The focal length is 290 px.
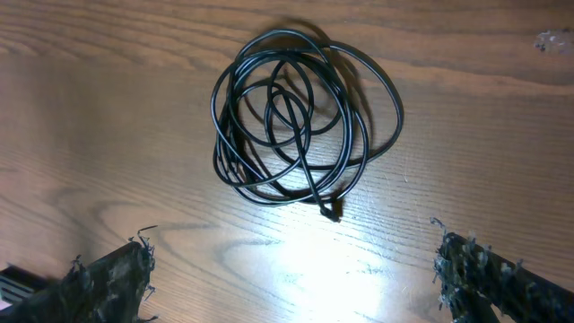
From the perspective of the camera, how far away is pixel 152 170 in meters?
0.370

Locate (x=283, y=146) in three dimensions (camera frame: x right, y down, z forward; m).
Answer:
(0.000, -0.014, 0.302)

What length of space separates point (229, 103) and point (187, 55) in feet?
0.262

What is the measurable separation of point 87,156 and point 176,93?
7.19 inches

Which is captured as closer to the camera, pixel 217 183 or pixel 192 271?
pixel 217 183

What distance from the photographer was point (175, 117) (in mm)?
339

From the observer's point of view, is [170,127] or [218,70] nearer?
[218,70]

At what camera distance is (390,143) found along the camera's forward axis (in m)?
0.263

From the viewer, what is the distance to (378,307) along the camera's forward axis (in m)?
0.310

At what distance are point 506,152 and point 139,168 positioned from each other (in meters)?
0.396

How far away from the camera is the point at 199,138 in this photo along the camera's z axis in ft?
1.099

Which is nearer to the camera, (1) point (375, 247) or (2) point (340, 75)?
(2) point (340, 75)

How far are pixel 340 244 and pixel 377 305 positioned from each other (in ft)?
0.254

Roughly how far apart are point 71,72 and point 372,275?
0.445 metres

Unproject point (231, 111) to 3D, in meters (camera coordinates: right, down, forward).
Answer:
(-0.053, -0.048, 0.292)

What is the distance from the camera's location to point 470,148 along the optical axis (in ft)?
0.808

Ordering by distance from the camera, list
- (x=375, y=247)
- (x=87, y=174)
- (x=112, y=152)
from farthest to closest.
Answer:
(x=87, y=174) > (x=112, y=152) > (x=375, y=247)

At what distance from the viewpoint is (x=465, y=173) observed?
25.2 cm

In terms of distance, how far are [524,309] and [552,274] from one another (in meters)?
0.268

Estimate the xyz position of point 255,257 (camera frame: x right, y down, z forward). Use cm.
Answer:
(-3.5, 11.7, 34.8)

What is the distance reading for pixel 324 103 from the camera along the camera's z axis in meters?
0.278

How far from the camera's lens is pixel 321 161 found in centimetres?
29.3

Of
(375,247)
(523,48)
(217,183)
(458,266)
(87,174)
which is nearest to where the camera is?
(458,266)
